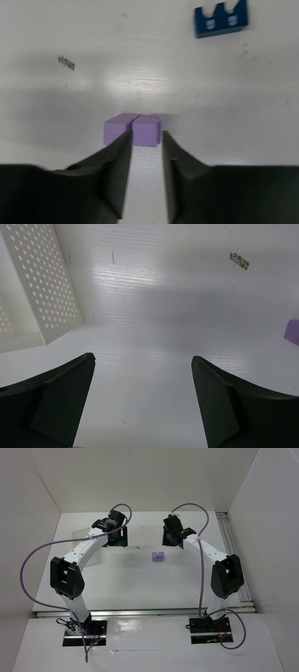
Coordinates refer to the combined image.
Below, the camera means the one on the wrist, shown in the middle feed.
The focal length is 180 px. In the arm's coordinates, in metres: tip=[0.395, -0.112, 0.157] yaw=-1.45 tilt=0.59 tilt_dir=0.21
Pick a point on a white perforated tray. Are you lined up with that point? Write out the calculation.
White perforated tray: pixel (46, 284)
Where the gripper would land: (151, 322)
Gap right in the image ≈ -0.123 m
Gap up in the image ≈ 0.056 m
Image right, in the arm's axes = (cos(yaw), sin(yaw)) = (cos(-1.45), sin(-1.45)) = (0.121, -0.993)
Image up, in the arm's axes = (-sin(yaw), cos(yaw)) = (0.993, 0.121)
Move = gap right · image right + gap up · image up = -0.123 · (0.121, -0.993) + 0.056 · (0.993, 0.121) = (0.041, 0.129) m
Target = tip + move = (0.395, -0.112) + (0.041, 0.129) = (0.436, 0.017) m
Length of the move = √(0.041² + 0.129²) = 0.135 m
Lined up (within 0.02 m)? 0.135 ≥ 0.02, so no
